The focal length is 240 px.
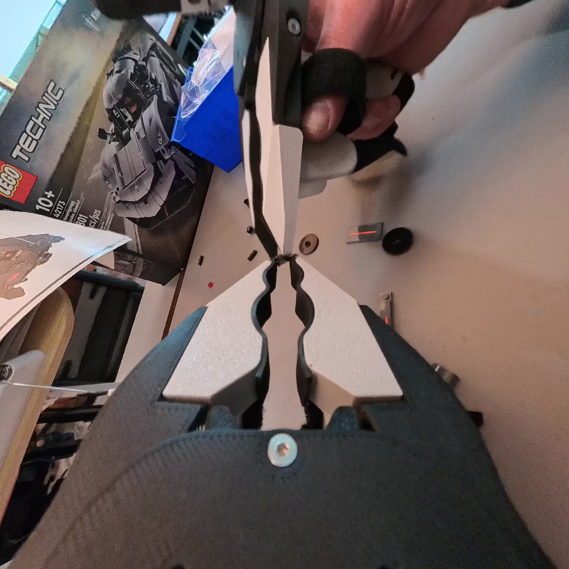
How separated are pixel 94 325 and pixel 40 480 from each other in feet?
4.006

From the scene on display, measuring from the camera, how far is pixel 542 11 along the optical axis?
0.592 feet

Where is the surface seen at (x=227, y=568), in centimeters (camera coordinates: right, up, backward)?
(-0.9, -4.3, -3.6)

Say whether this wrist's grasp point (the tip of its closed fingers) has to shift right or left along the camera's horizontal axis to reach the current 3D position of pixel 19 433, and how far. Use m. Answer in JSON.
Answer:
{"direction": "left", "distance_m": 0.204}

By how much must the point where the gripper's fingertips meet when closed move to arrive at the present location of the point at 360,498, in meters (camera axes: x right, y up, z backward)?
(0.013, -0.054, 0.109)

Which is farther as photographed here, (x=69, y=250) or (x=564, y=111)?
(x=69, y=250)

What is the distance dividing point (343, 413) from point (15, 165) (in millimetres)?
446

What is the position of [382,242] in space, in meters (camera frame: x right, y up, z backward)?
(0.083, 0.035, -0.203)

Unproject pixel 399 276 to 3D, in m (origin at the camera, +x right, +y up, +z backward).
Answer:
(0.091, 0.007, -0.189)

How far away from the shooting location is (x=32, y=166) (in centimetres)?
29.9

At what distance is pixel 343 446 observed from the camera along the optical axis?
0.050m

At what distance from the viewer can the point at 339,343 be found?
78 millimetres

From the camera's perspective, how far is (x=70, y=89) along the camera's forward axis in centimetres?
32.7

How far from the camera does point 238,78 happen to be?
15.7 centimetres

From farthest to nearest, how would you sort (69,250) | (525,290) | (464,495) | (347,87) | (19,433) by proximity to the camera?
(69,250) → (19,433) → (525,290) → (347,87) → (464,495)

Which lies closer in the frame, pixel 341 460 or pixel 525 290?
pixel 341 460

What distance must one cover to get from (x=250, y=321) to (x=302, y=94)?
0.114 meters

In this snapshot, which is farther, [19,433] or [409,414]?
[19,433]

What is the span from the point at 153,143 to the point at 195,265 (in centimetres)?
21.8

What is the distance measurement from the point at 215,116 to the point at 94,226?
23.5 centimetres

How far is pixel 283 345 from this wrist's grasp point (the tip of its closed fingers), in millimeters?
119

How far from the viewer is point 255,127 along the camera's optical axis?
152 mm

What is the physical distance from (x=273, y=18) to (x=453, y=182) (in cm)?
16.2

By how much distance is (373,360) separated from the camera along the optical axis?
72 millimetres

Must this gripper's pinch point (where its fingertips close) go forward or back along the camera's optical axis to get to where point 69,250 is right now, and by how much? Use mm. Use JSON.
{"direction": "forward", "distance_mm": 79}

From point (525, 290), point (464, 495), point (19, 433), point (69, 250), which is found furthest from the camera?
point (69, 250)

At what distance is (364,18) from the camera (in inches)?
4.46
